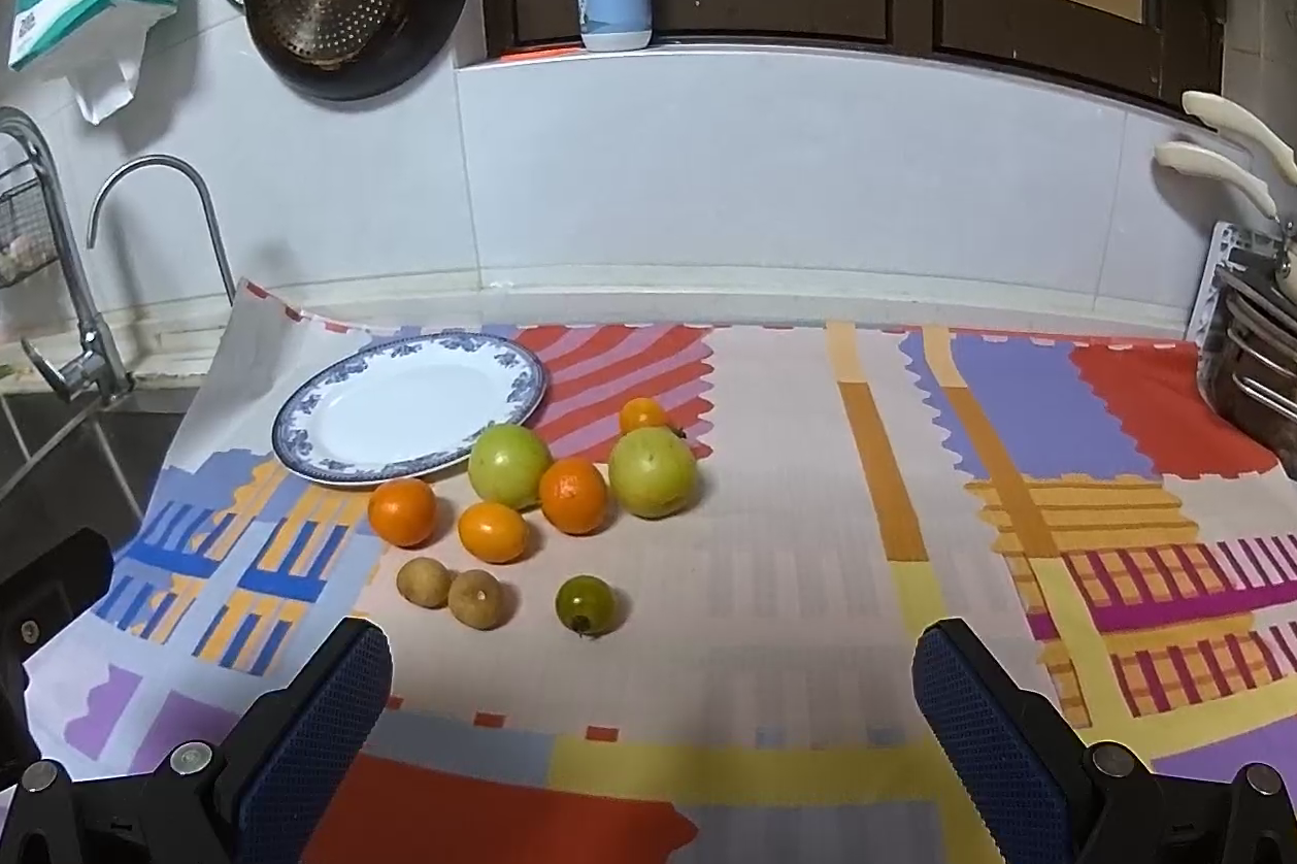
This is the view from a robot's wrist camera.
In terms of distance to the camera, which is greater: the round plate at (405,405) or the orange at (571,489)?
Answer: the round plate
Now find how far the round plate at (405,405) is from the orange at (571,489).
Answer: about 0.209 meters
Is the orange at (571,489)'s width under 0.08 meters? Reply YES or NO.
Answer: YES
